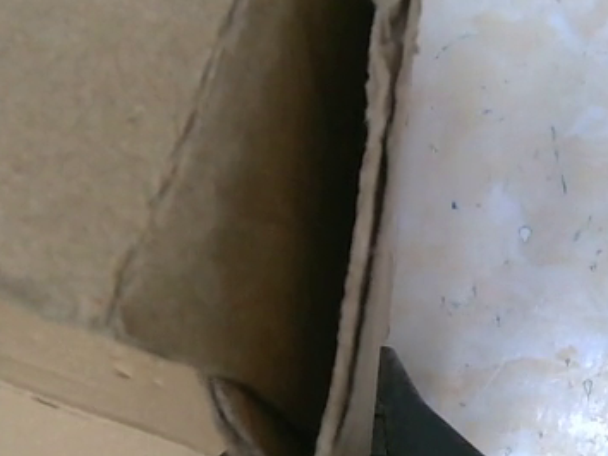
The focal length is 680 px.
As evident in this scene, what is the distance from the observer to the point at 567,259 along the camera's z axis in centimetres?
22.4

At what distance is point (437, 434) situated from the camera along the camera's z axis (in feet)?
0.30

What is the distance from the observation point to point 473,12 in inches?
9.48

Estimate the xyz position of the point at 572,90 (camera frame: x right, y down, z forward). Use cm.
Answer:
(9.4, -4.8, 22.9)

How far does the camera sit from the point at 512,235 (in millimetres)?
229

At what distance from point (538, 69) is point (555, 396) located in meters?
0.11

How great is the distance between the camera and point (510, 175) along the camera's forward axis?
0.759 ft

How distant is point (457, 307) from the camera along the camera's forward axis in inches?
9.10

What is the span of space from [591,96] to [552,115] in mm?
15

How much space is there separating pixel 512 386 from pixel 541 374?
0.01 m

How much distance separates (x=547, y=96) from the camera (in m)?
0.23

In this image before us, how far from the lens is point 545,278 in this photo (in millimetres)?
225

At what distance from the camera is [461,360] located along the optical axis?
0.751 feet

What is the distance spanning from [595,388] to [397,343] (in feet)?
0.23

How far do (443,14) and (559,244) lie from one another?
3.62 inches

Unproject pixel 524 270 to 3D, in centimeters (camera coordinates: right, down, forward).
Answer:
(7.7, 1.5, 22.7)

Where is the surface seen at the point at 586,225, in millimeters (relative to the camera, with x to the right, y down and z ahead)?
(97, -1, 223)
